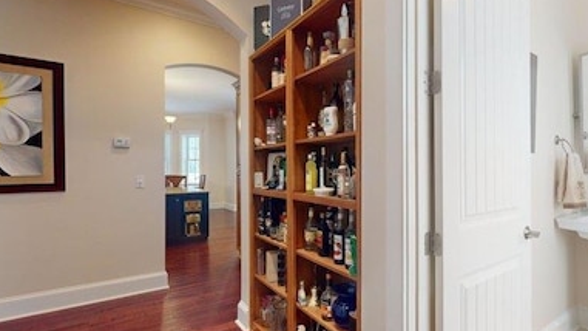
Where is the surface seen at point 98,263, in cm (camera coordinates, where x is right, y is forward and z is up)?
(-168, 339, -86)

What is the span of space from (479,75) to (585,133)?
1.60 m

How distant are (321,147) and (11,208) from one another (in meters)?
2.62

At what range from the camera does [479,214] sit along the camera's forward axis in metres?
1.36

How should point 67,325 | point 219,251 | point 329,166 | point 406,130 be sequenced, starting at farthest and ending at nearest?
point 219,251, point 67,325, point 329,166, point 406,130

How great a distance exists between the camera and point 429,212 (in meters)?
1.26

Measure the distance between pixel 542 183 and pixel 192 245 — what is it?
483 centimetres

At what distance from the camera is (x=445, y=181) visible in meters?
1.22

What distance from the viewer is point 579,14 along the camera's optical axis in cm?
234

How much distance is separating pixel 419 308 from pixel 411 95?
2.51ft

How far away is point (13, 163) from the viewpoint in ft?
10.3

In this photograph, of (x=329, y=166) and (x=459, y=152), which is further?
(x=329, y=166)

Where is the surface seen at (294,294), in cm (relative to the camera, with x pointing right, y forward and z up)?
(2, 204, -74)

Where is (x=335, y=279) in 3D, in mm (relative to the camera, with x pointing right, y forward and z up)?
(265, 2091, -672)

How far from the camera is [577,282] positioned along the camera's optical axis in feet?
7.55

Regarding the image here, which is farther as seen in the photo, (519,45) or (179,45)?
(179,45)

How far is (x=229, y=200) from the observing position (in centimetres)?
1022

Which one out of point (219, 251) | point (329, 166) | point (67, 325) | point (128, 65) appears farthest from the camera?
point (219, 251)

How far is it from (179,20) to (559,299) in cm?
399

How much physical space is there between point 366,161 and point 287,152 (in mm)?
691

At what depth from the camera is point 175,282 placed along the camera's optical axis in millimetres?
3828

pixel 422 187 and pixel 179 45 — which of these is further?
pixel 179 45

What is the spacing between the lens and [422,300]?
124 cm
